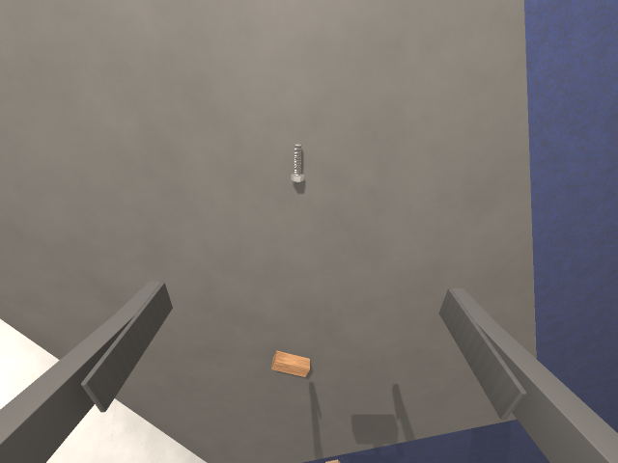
Along the approach axis, how far is the bolt ahead of the jaws? No need to be exact. Answer: About 196 millimeters.
What tool-frame translation puts the tip on the block? No need to be exact. Answer: Left 30 millimeters, then down 322 millimeters, then forward 184 millimeters.
move needed by the fingertips to reach the surface at (49,112), gripper frame
No need to be exact. Answer: Left 263 millimeters, then up 55 millimeters, then forward 204 millimeters.
The surface at (177,13): nearer than 530 millimeters to the end effector's fingertips? Answer: Yes.
how far do the fingers have to go forward to get to the surface at (133,284)
No need to be exact. Answer: About 202 millimeters.
Is the target, the bolt, left or right of where the fingers are? Answer: Left.
In the tool frame, what's the up-or-down component of the offset to the bolt from the tool axis? No need to be exact. Answer: Up 4 millimeters.
Is the surface at (133,284) further left than the gripper is? Answer: Yes.
